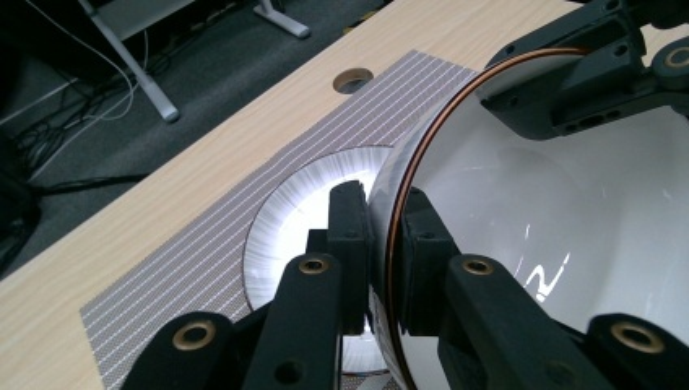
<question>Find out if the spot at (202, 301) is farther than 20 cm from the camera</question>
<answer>yes</answer>
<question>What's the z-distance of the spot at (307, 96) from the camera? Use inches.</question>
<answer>16.7 in</answer>
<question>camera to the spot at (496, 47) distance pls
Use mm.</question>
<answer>402 mm</answer>
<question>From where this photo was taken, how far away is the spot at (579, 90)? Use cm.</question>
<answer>9.4 cm</answer>
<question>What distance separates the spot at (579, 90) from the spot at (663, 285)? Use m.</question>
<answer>0.084 m</answer>
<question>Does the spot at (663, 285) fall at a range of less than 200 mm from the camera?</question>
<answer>yes</answer>
